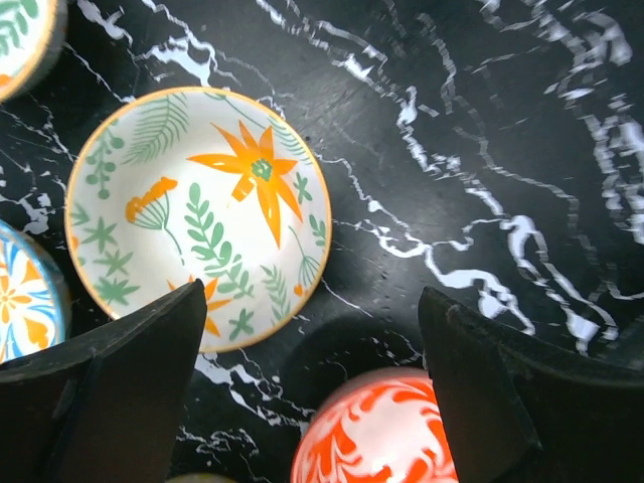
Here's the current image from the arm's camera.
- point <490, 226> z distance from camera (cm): 23.8
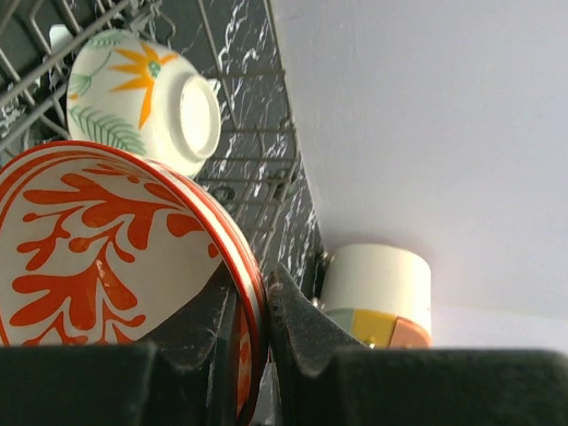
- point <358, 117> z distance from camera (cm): 69.8
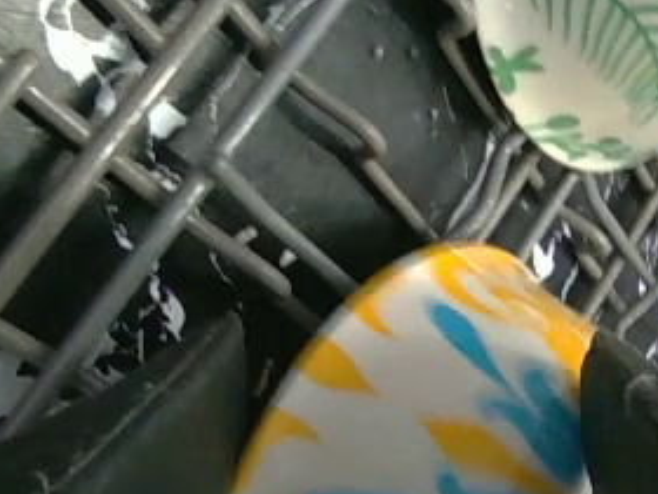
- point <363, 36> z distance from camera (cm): 16.2
